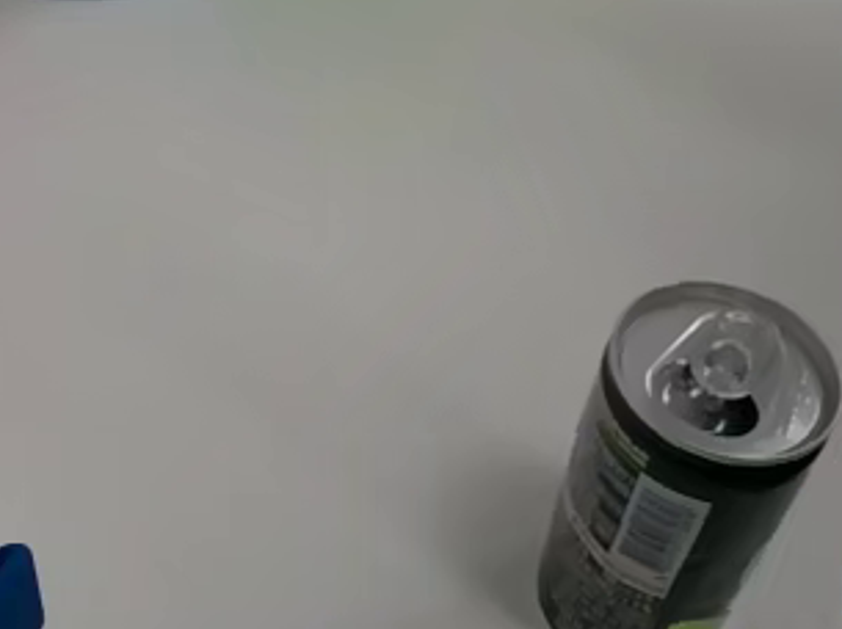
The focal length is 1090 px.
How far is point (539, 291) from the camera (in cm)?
39.6
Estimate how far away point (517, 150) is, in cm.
45.6
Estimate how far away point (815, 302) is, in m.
0.41
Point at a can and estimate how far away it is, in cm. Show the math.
Location: (677, 489)
Endpoints: (577, 431), (777, 531)
Apparent size = sqrt((777 - 577)^2 + (531 - 431)^2) = 224 px
Physical size ≈ 5.1 cm
Depth = focal length * physical size / apparent size = 1090 * 5.1 / 224 = 24.8 cm
